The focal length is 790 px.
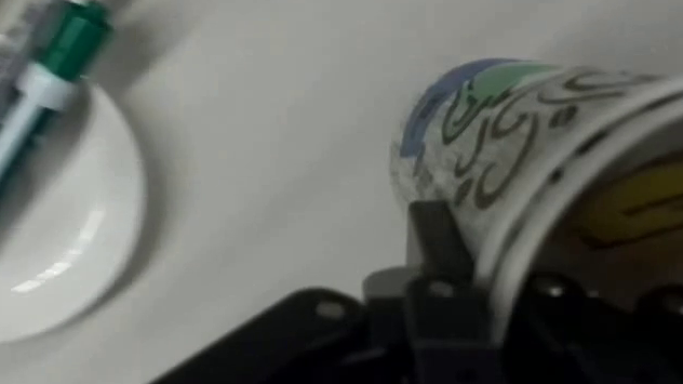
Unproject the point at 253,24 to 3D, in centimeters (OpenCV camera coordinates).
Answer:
(-3.6, -6.9, 32.1)

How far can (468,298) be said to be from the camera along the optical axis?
0.420ft

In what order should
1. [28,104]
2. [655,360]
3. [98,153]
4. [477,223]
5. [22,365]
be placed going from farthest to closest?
[22,365] > [98,153] > [28,104] > [477,223] > [655,360]

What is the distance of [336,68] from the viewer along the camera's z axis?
34.0 cm

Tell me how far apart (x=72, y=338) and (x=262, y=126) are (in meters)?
0.121

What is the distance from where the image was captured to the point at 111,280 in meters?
0.314

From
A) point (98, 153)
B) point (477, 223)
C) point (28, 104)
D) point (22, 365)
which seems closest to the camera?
point (477, 223)

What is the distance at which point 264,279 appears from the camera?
0.359 m

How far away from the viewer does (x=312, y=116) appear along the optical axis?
34.3cm

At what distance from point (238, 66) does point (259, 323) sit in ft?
0.724

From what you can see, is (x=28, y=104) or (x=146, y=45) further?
(x=146, y=45)

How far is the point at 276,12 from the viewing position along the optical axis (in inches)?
12.70

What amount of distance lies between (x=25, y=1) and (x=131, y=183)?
0.079m

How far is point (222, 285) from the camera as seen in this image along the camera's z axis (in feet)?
1.158

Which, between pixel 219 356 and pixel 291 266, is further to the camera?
pixel 291 266

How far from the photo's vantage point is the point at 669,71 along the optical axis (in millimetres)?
401

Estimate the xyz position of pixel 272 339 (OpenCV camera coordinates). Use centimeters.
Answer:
(-1.0, 2.1, 11.4)

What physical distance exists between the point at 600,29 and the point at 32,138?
0.261 m

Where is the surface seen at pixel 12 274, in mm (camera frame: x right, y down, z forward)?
(-130, 32, 310)

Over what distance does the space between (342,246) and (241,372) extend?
261 mm

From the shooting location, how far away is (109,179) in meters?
0.307

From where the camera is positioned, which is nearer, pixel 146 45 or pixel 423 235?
pixel 423 235

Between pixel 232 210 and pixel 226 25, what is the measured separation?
8.0 cm
